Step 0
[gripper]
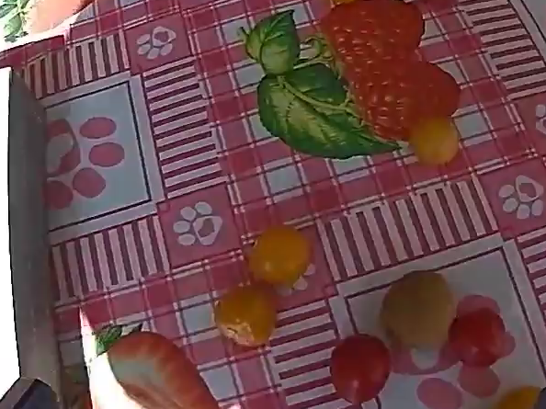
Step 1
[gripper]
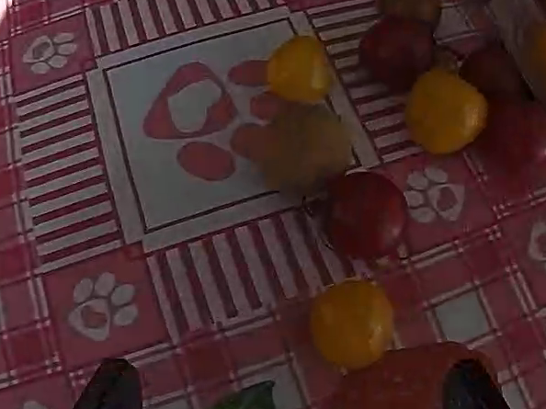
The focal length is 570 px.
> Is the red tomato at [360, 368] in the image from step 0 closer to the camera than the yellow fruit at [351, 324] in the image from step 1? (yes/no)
no
